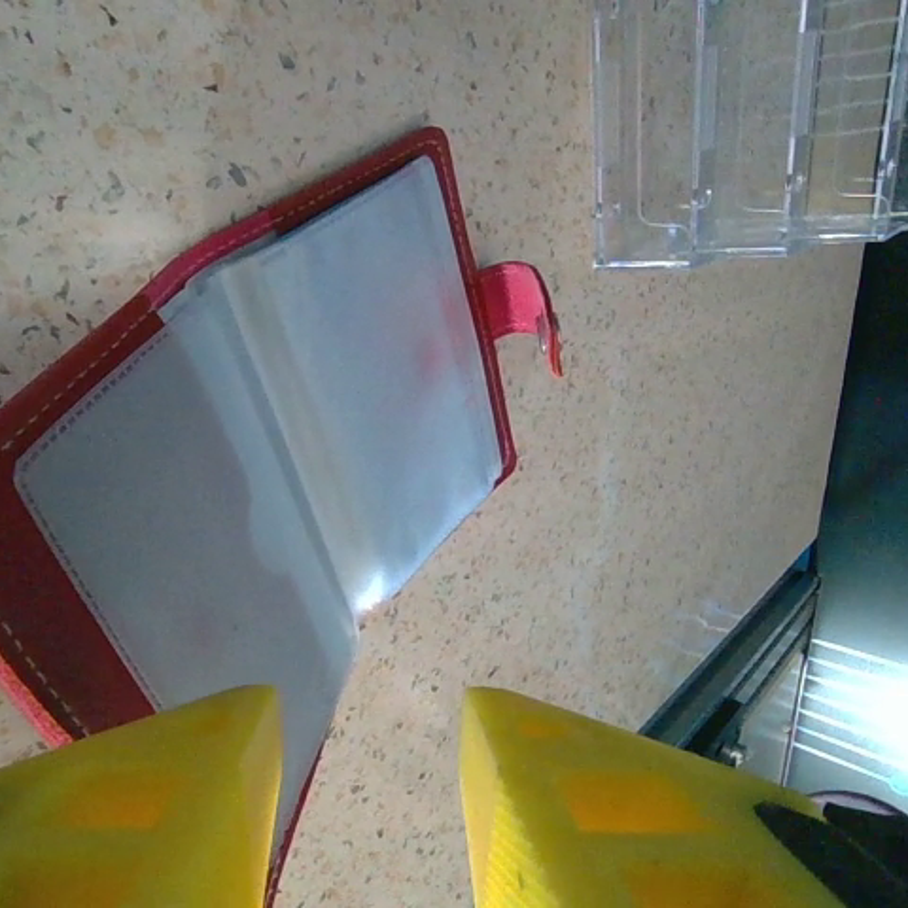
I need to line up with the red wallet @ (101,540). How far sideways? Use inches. The lateral move that lines the hand up with the red wallet @ (101,540) is 1.6in to the left.
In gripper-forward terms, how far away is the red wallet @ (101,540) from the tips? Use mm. The remaining forward travel before the fingers are even with the red wallet @ (101,540) is 22mm.
